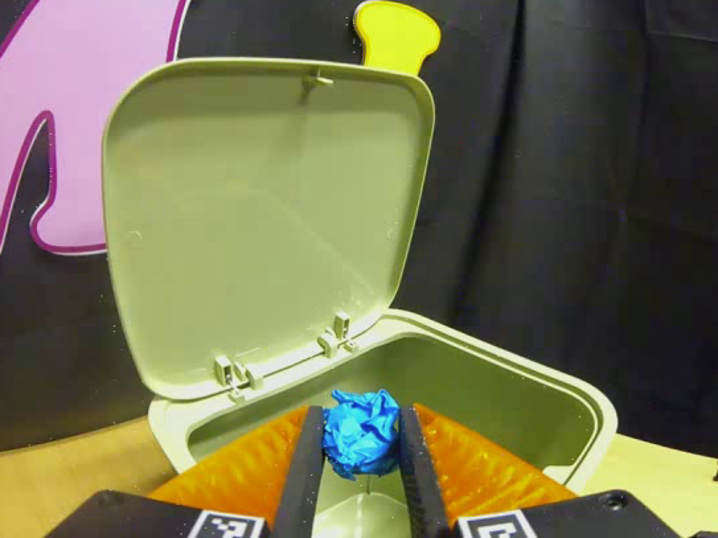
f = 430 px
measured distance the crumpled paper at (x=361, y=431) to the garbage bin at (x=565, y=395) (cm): 15.9
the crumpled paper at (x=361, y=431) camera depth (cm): 13.7
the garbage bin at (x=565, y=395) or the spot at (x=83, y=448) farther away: spot at (x=83, y=448)
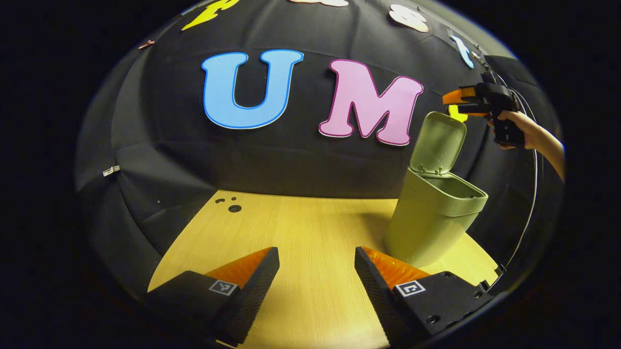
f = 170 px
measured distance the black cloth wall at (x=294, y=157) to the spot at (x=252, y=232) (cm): 31.5
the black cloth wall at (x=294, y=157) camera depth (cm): 55.6
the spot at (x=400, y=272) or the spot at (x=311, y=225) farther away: spot at (x=311, y=225)
